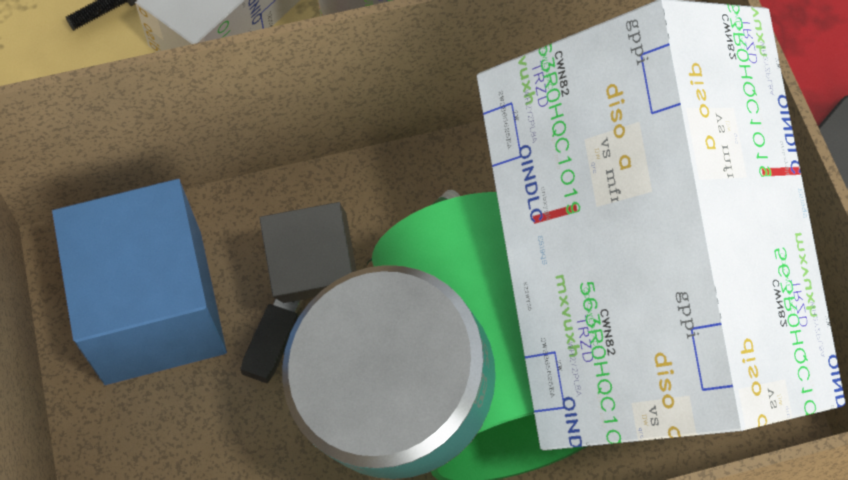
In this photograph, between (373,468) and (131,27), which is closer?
(373,468)

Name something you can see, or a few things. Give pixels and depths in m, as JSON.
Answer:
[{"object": "can", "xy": [389, 372], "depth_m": 0.563}, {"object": "plug", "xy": [270, 341], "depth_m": 0.696}]

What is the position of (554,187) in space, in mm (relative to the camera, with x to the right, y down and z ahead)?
(52, -21, 555)

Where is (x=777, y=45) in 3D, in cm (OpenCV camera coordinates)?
(16.4, -9.0, 64.6)

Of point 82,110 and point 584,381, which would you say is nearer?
point 584,381

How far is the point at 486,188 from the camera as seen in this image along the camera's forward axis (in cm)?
74.6

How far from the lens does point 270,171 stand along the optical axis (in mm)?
751

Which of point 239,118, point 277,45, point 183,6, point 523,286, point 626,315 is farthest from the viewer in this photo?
point 183,6

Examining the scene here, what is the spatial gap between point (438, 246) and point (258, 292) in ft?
0.45

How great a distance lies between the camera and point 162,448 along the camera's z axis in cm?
67.9

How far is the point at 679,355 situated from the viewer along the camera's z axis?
1.681 ft

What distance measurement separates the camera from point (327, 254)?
0.65 meters

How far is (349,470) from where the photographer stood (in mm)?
674

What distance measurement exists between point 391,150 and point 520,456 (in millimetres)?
193

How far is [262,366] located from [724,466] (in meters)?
0.24

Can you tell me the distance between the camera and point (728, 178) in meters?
0.52

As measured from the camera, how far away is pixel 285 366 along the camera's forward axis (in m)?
0.58

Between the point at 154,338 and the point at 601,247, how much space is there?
0.776 feet
